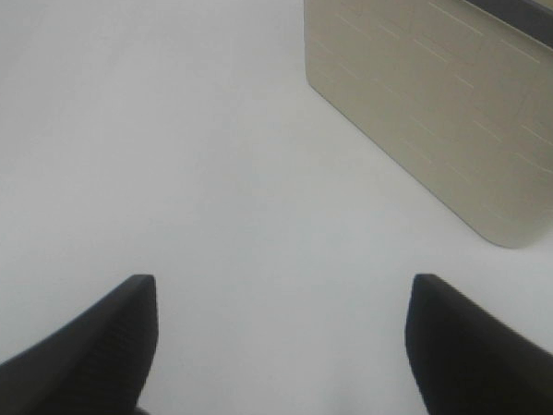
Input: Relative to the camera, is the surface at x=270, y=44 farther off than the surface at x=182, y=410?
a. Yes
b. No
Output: a
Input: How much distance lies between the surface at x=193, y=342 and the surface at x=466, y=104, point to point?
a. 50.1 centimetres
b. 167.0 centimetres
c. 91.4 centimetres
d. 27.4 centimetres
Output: d
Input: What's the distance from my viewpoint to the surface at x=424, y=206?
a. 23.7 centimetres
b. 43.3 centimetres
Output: b
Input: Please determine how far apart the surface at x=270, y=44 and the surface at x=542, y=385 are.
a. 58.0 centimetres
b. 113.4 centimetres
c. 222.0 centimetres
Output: a
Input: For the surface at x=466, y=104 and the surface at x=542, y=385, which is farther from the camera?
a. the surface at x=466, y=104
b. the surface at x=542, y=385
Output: a
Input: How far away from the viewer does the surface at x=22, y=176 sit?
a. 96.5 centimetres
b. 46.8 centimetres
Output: b
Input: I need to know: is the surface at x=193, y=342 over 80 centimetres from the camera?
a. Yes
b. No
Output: b
